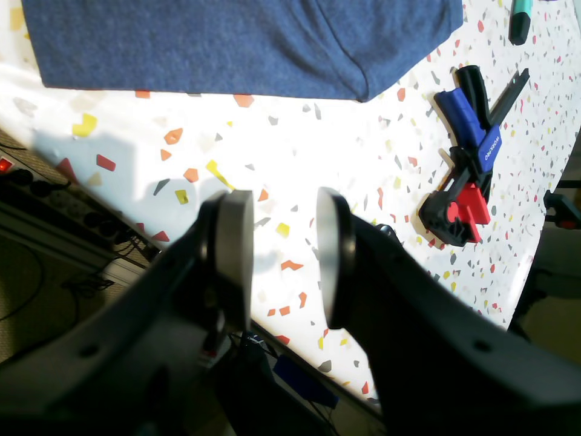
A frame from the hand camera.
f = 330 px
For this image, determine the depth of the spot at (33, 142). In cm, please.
15 centimetres
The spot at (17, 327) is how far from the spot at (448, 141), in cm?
101 centimetres
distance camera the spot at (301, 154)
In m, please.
0.25 metres
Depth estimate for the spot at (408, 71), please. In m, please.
0.32 metres
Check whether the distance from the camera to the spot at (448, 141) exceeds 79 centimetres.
no
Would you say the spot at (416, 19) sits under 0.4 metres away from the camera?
yes
